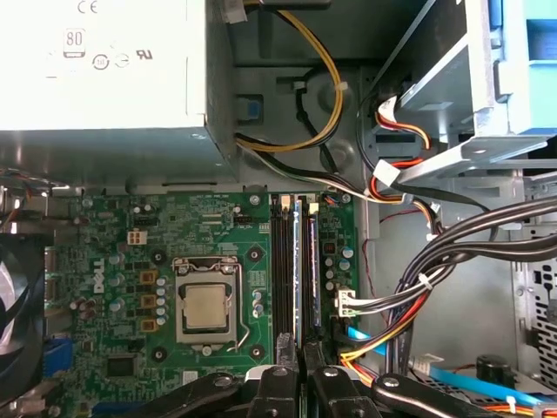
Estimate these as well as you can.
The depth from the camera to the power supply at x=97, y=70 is 13 cm.
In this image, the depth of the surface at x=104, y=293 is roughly 27 cm.
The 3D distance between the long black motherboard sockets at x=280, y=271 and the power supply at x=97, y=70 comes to 18 cm.
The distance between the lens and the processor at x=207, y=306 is 26 cm.
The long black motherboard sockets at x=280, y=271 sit 27 cm from the camera.
